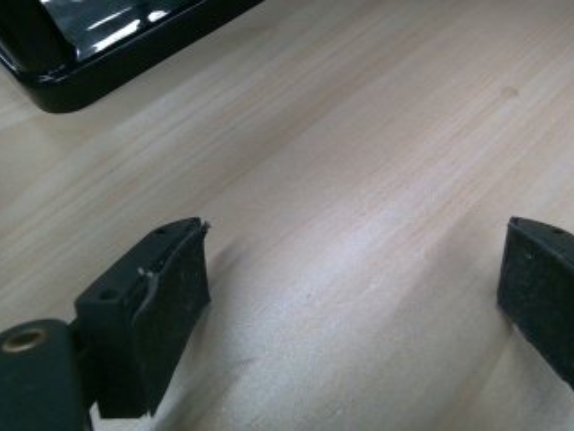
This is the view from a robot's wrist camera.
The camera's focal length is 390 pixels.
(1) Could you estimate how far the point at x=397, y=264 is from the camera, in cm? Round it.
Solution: 11 cm.
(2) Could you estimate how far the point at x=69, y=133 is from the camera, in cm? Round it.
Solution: 13 cm.
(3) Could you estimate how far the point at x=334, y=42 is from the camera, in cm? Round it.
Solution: 15 cm.
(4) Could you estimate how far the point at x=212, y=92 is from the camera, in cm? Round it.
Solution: 14 cm.
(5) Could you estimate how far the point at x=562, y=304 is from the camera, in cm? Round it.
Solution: 7 cm.
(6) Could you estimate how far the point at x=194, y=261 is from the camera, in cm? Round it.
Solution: 8 cm.
